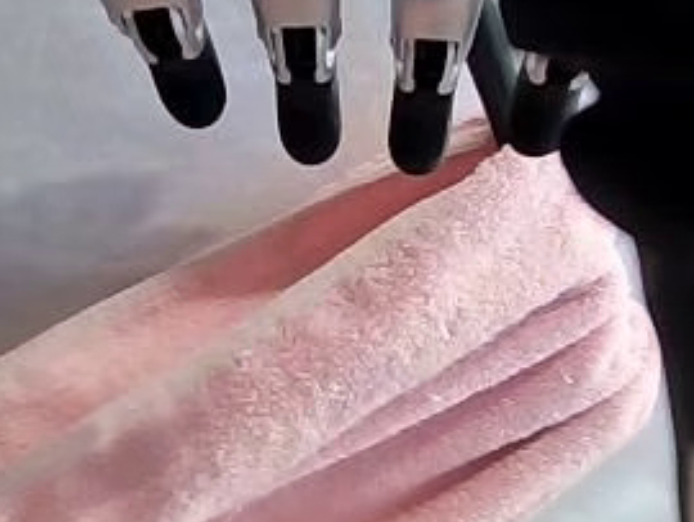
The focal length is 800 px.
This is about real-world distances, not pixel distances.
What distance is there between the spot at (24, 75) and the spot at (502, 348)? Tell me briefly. Close to 0.197 m.
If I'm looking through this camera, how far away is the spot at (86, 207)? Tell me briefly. The depth is 0.314 m.
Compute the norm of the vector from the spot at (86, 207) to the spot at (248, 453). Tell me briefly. It comes to 0.113 m.
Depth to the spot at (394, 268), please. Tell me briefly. That's 0.279 m.
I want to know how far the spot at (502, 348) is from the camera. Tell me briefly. Somewhere near 0.314 m.
